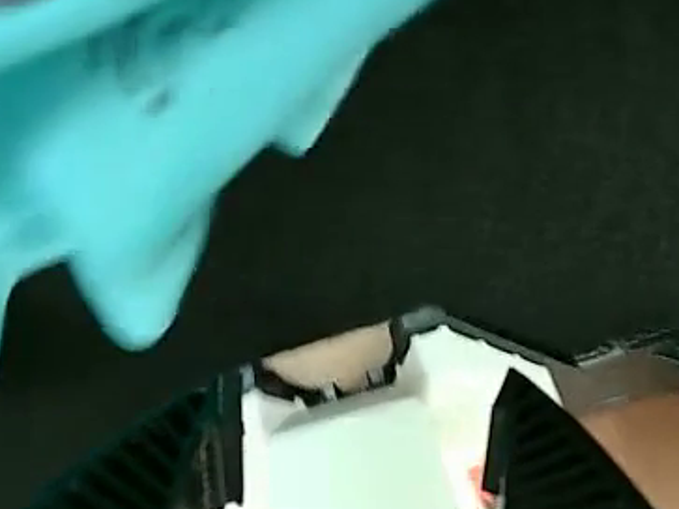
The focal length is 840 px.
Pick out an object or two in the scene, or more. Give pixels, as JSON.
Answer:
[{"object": "teal cloth", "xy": [12, 73]}]

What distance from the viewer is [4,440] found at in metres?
0.19

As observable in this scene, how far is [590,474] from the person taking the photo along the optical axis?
0.11 meters

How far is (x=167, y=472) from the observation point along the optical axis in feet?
0.36

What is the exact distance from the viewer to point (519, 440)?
11.4 centimetres

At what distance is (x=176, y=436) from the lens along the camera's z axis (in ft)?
0.39

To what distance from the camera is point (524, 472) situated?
0.352 ft

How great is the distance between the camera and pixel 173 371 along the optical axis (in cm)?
18.4

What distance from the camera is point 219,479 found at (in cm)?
12.6
